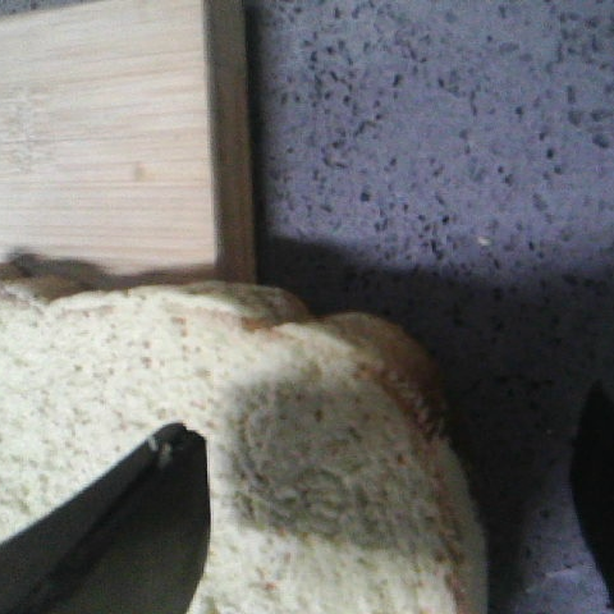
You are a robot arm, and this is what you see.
Give the horizontal offset in the image from the fingertips to the bread at (344, 512). (in meters) Digits only. Use signs: + is left.
Answer:
0.009
How far do the fingertips need to slide left or right to match up with the wooden cutting board at (109, 133)? (in meters) Digits only. Positive means left.
Answer:
0.070
For the gripper to line up with the wooden cutting board at (109, 133), what vertical move in the gripper's own frame is needed? (in meters) Digits only. Use signs: + is up.
Answer:
0.052
The bread at (344, 512) relative to the end effector axis, up/down, as seen from the wrist camera? (in meters) Digits only. Positive means up.
Answer:
-0.016
Tell me the distance from the viewpoint to the wooden cutting board at (109, 133). (in meters) Digits only.
Answer:
0.161
